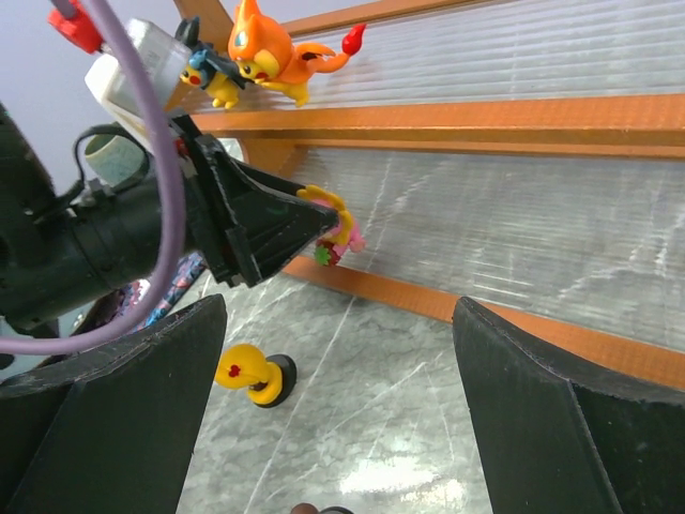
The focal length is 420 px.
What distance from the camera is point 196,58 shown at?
304mm

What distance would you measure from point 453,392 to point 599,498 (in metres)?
0.231

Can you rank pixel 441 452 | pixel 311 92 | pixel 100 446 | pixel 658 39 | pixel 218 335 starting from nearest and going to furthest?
pixel 100 446 → pixel 218 335 → pixel 658 39 → pixel 441 452 → pixel 311 92

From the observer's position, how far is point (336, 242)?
1.097 ft

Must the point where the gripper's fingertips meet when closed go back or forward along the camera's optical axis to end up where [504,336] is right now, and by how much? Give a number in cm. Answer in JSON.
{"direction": "back", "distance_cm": 4.6}

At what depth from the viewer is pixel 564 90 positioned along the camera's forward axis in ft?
0.638

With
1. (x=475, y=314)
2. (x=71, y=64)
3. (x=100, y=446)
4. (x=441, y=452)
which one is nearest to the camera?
(x=100, y=446)

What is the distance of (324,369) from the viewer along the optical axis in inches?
13.51

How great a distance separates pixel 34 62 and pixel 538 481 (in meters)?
0.852

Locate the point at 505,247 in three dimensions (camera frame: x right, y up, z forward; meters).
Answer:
(0.123, 0.006, 0.334)

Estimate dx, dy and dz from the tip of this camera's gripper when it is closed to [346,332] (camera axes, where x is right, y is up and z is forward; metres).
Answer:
(0.002, -0.047, 0.205)

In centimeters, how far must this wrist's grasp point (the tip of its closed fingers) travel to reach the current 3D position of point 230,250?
13.3

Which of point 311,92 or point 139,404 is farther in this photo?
point 311,92

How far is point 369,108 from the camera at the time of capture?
24.2 centimetres

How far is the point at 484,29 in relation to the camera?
249 mm

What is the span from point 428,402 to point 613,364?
117mm

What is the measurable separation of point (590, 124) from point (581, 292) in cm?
15.7

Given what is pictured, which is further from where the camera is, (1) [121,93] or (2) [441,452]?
(2) [441,452]

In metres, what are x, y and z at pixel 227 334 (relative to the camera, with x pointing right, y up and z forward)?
(-0.122, -0.079, 0.416)

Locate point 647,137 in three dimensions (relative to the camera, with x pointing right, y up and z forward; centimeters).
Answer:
(11.3, 4.5, 15.9)

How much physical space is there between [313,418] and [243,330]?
4.97 inches

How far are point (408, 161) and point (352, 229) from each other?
0.145 m

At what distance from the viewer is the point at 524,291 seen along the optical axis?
0.306 metres

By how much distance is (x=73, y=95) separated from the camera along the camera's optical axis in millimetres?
699

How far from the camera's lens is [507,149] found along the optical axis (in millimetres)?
386

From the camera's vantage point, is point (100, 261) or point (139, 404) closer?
point (139, 404)

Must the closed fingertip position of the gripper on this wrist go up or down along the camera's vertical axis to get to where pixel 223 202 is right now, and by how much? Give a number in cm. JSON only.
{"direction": "up", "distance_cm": 4.9}
